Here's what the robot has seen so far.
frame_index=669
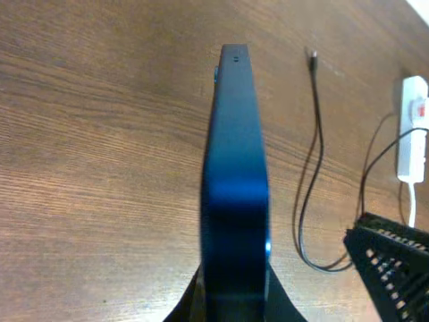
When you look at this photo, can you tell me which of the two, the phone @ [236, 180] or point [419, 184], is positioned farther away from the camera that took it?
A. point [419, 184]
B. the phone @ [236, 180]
A
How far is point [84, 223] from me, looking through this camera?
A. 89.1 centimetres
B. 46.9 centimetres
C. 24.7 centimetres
C
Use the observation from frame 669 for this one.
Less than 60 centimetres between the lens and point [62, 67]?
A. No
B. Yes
B
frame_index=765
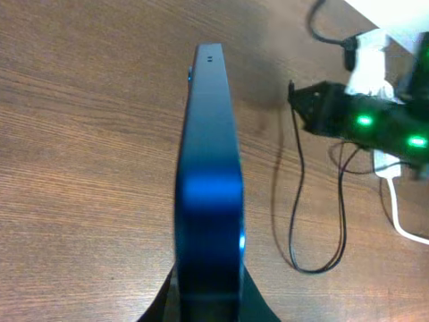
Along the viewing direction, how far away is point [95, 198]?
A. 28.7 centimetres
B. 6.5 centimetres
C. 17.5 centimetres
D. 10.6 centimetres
A
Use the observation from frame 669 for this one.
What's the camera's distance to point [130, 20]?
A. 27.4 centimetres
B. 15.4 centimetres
A
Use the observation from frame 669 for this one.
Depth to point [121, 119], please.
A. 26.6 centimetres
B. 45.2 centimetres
A
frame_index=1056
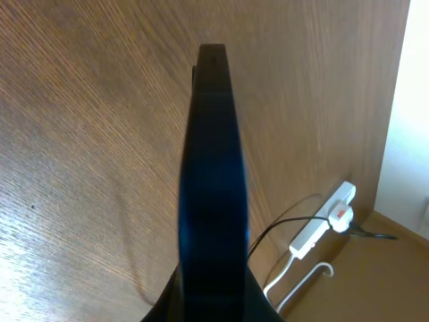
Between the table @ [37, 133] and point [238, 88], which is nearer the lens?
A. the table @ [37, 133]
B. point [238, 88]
A
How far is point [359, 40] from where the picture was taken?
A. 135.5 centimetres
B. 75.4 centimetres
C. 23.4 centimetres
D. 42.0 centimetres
D
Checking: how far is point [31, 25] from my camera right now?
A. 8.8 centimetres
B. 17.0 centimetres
B
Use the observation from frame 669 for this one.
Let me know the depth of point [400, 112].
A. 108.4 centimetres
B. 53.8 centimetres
B
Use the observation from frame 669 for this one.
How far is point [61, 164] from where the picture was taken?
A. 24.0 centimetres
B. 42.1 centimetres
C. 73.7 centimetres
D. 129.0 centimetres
A
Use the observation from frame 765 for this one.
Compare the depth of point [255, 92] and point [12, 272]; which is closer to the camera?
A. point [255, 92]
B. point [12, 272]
B
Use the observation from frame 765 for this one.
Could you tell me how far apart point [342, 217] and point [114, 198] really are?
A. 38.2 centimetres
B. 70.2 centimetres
A
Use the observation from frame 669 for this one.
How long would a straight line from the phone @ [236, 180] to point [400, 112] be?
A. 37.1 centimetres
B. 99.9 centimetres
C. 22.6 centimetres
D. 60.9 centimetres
D
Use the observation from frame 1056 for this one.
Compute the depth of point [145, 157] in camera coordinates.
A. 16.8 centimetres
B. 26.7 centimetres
B
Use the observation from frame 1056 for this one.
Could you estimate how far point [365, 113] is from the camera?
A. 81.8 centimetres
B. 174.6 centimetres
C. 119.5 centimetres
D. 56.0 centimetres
D
